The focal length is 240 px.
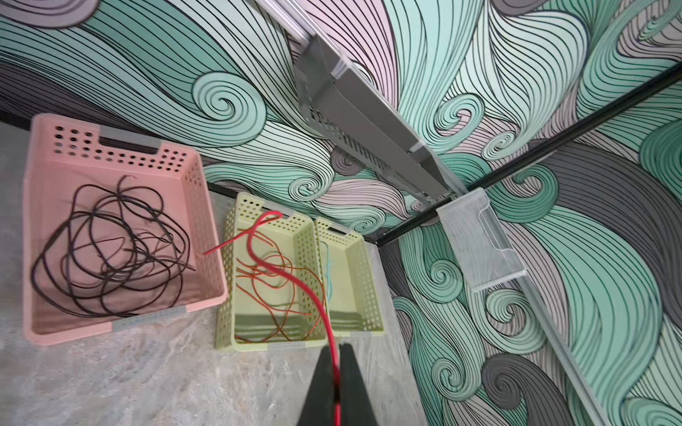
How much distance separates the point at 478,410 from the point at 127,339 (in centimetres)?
89.9

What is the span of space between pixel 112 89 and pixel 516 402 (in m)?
1.131

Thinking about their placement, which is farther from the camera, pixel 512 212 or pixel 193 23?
pixel 512 212

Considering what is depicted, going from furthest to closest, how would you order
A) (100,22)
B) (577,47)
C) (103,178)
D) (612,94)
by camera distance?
(612,94) > (577,47) > (103,178) > (100,22)

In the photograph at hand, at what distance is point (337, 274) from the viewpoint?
74.5 cm

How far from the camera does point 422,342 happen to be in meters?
0.865

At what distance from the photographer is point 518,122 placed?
0.642 m

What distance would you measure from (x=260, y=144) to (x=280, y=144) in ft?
0.152

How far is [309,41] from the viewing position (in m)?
0.362

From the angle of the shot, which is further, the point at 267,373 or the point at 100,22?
the point at 267,373

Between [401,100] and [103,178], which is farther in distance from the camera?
[401,100]

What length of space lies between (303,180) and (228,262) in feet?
1.013

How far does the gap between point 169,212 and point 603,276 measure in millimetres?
1016

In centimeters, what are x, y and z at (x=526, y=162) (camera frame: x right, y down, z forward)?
(59.9, -16.6, 75.2)

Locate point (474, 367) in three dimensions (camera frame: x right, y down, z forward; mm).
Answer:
(431, 430, 743)

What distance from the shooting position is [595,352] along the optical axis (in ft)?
1.908

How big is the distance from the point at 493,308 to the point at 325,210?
0.604 meters

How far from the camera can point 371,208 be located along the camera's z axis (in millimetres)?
875

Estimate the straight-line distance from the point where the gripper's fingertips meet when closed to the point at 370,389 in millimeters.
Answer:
656

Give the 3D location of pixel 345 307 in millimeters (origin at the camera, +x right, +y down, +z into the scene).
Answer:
(29, 242, 703)

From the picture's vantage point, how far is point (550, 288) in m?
0.662

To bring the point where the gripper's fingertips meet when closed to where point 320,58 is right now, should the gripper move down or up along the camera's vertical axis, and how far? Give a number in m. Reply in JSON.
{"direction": "up", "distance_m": 0.258}

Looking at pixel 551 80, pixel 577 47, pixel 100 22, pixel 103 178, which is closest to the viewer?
pixel 100 22

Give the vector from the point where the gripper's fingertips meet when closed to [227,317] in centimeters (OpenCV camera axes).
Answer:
(-18.2, 10.3, 30.7)

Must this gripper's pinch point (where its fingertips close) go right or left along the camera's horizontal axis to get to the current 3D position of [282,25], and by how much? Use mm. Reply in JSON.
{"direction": "left", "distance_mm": 76}

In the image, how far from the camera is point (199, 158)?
0.478 m

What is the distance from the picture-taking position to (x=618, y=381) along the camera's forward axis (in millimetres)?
548
